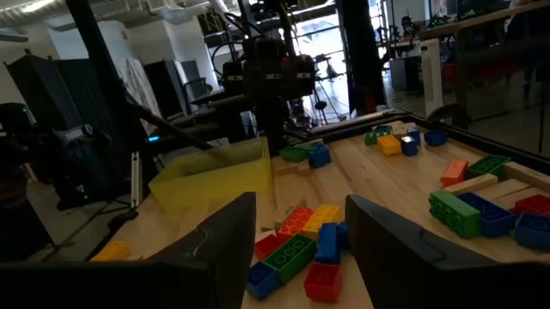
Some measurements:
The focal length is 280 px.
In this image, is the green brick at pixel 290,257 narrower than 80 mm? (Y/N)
Y.
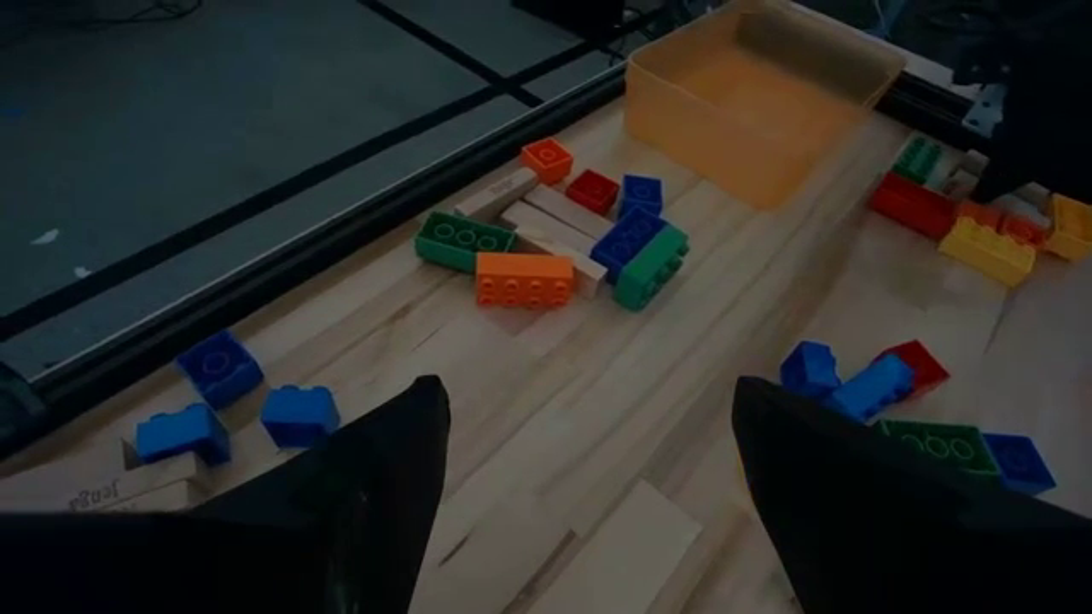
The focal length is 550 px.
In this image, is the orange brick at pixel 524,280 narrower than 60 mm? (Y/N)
Y.
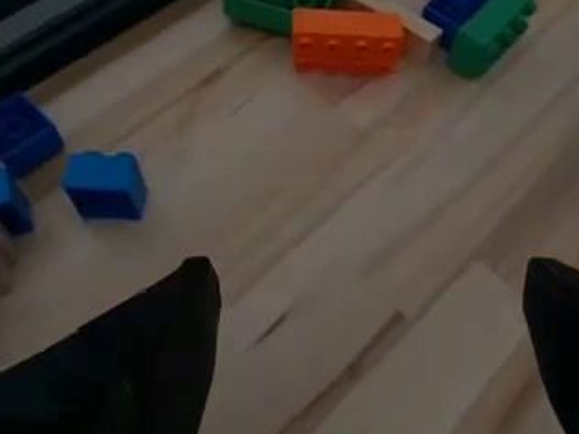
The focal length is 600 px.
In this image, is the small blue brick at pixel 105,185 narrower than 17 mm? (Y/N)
N.
